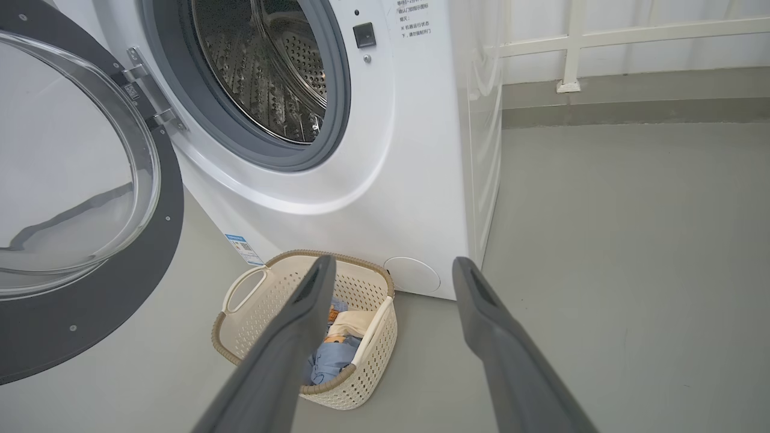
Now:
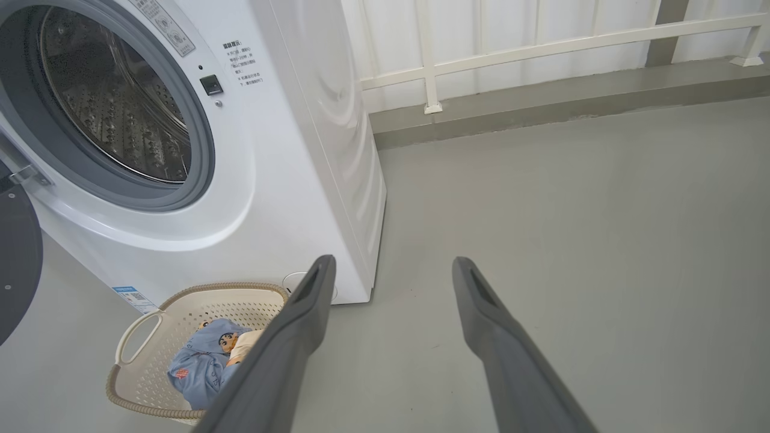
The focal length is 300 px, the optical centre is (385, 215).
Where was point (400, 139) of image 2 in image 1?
[520, 120]
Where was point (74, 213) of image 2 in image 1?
[204, 160]
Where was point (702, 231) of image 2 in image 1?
out of view
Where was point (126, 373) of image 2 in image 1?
[229, 321]
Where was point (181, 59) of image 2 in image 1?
[337, 2]
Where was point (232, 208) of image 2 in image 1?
[353, 178]
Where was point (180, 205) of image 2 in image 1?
[302, 168]
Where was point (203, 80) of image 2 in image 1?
[356, 29]
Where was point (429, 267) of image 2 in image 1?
[550, 278]
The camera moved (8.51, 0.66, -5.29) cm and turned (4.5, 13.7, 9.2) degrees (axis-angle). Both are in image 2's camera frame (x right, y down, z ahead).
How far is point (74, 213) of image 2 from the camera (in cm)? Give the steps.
Same point in image 1: (204, 160)
Lens distortion: too large to triangulate
Depth ≈ 48.7 cm
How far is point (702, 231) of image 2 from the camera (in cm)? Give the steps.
Same point in image 1: out of view, so can't triangulate
Depth ≈ 53.7 cm
